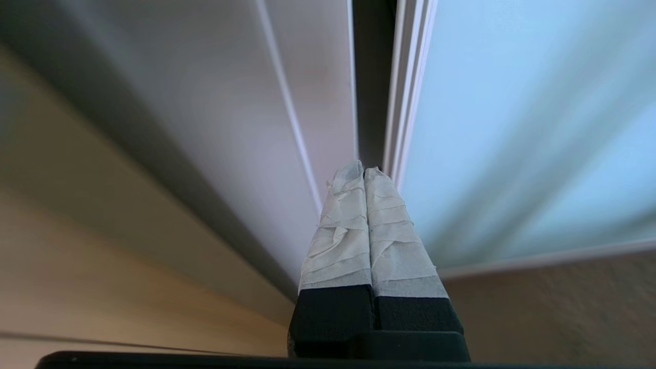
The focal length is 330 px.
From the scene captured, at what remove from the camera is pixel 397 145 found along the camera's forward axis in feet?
1.176

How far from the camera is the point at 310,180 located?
0.348 m

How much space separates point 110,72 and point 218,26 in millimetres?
75

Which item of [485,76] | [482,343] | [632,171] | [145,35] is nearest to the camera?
[145,35]

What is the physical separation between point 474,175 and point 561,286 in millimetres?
761

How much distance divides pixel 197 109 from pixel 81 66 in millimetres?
70

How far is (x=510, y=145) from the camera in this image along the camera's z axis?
38.3cm

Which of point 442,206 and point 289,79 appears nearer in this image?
point 289,79

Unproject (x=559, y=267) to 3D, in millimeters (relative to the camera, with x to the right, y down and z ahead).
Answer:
(673, 231, 971)

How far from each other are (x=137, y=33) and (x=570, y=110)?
1.268 ft

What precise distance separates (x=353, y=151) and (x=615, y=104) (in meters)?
0.275

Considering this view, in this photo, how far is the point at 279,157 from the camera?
0.303 m

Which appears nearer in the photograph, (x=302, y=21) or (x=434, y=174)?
(x=302, y=21)

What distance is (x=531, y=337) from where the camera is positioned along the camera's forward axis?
2.919 ft

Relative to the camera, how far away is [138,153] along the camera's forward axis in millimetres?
269

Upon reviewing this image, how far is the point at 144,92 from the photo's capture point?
22.1cm

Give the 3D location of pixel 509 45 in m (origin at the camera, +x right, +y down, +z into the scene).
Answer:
(0.140, -0.111, 0.259)

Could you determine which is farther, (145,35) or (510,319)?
(510,319)

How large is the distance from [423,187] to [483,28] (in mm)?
231

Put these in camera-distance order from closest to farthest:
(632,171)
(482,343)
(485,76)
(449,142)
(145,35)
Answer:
(145,35), (485,76), (449,142), (632,171), (482,343)

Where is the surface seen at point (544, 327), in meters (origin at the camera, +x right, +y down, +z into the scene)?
(0.581, 0.376, 0.899)

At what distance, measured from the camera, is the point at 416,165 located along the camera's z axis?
0.395 meters

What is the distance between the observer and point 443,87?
0.289m
